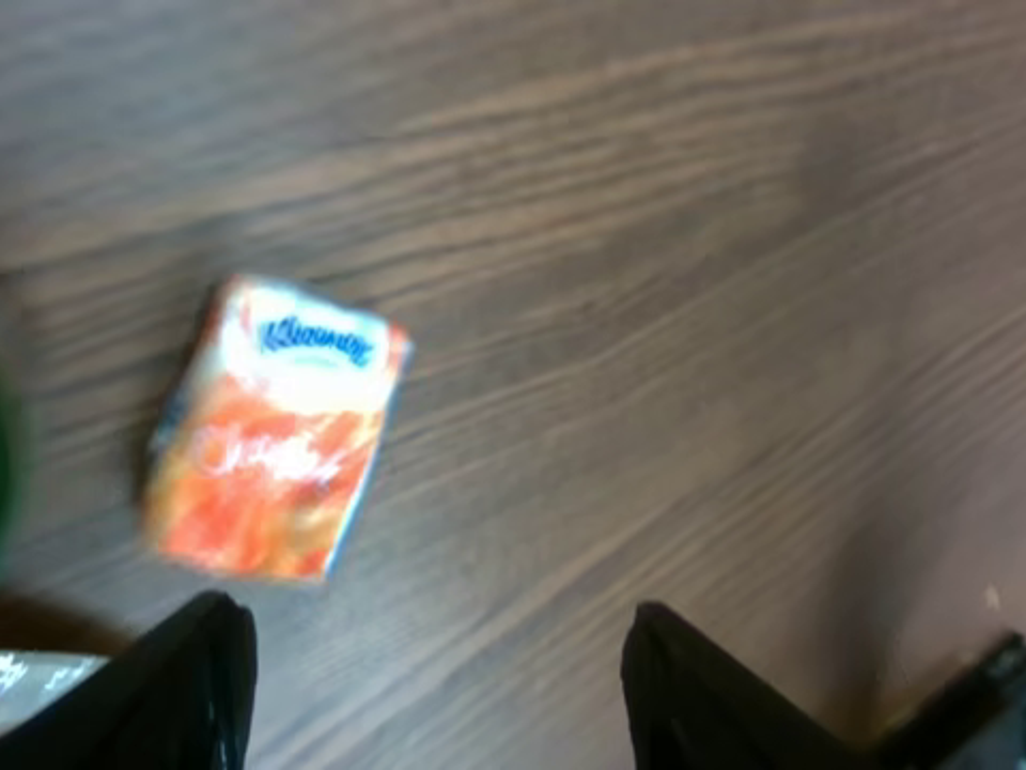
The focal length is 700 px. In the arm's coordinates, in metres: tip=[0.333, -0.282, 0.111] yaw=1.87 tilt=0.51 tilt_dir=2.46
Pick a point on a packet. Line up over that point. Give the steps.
Packet: at (272, 424)
Going straight down, the gripper lands at: (282, 461)
Offset right in the image: about -0.003 m
Offset up in the image: about 0.010 m
Image right, in the arm's axes = (cos(yaw), sin(yaw)) = (cos(1.87), sin(1.87)) = (-0.295, 0.956)
Image up, in the arm's axes = (-sin(yaw), cos(yaw)) = (-0.956, -0.295)
Move = offset right * image right + offset up * image up = -0.003 * (-0.295, 0.956) + 0.010 * (-0.956, -0.295) = (-0.009, -0.006) m
Target = tip + move = (0.333, -0.282) + (-0.009, -0.006) = (0.324, -0.288) m
Length of the move = sqrt((-0.009)^2 + (-0.006)^2) = 0.011 m
Lined up before the move (within 0.02 m)? 0.011 < 0.02, so yes
